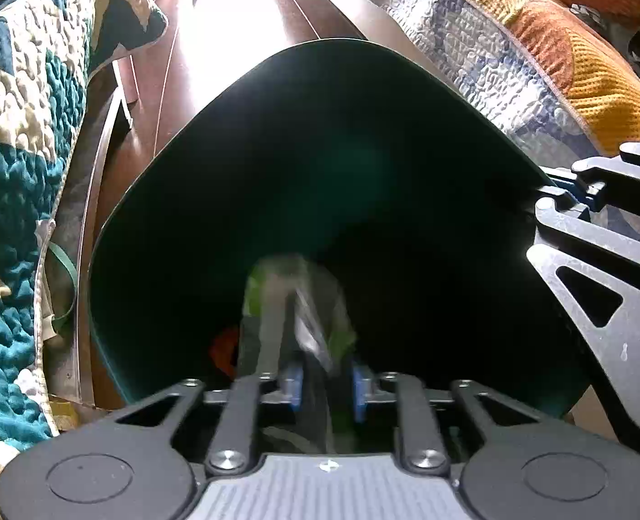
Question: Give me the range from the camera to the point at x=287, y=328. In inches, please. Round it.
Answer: 5 inches.

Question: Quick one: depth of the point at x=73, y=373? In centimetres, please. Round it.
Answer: 26 centimetres.

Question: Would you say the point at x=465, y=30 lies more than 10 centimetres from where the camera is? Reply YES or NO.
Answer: YES.

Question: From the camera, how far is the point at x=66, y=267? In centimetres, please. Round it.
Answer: 29 centimetres.

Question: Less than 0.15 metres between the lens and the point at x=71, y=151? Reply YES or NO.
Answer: NO.

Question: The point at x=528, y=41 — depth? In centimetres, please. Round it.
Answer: 24 centimetres.

